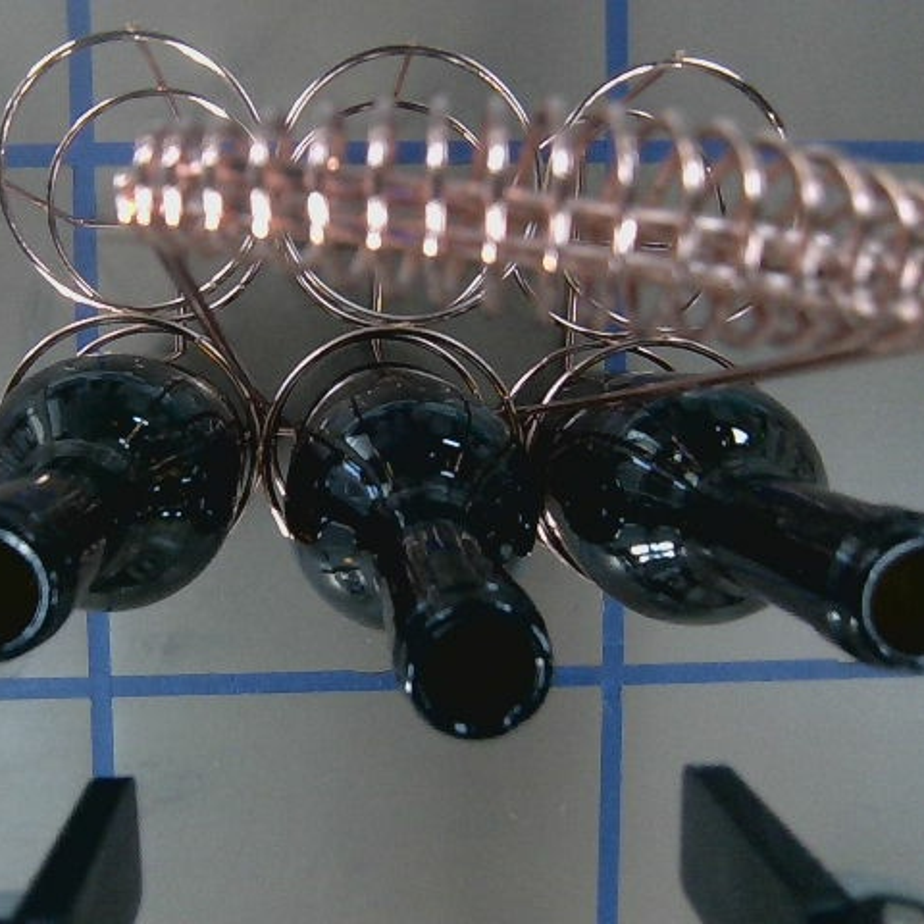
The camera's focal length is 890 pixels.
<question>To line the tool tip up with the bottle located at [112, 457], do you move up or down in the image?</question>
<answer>up</answer>
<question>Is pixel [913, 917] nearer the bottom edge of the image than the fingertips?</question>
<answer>yes</answer>
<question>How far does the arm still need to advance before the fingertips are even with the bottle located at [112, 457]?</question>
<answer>0.050 m</answer>
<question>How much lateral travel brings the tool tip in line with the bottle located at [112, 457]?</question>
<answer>left: 0.064 m</answer>
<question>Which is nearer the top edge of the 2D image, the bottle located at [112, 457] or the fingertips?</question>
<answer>the bottle located at [112, 457]</answer>
